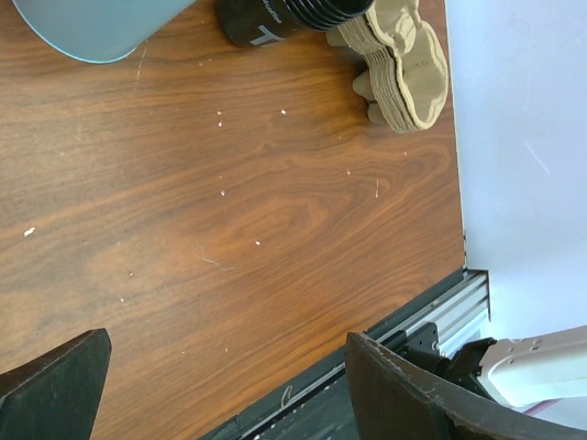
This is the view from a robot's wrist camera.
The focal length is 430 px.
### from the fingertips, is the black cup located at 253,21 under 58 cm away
yes

